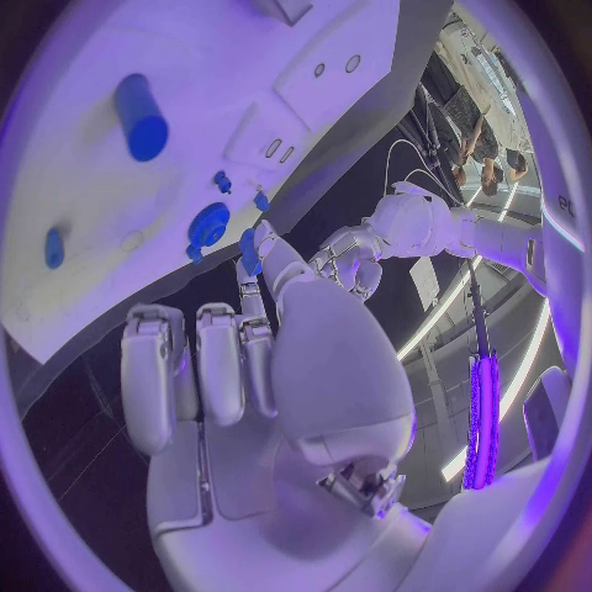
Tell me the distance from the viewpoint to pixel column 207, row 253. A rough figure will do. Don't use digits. two hundred eighty millimetres
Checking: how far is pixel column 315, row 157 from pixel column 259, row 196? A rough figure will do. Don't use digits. one hundred thirty-six millimetres
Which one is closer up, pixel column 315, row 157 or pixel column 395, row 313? pixel column 315, row 157
